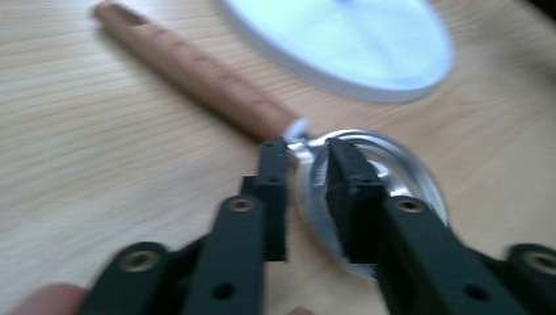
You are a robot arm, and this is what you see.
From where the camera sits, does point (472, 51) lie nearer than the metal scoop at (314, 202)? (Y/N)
N.
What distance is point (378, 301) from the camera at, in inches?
4.7 in.
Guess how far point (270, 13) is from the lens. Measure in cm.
18.6 cm.
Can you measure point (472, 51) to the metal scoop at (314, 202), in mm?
277 mm.
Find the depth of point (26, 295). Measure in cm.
8.5 cm.
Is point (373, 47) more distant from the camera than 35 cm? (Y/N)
N.
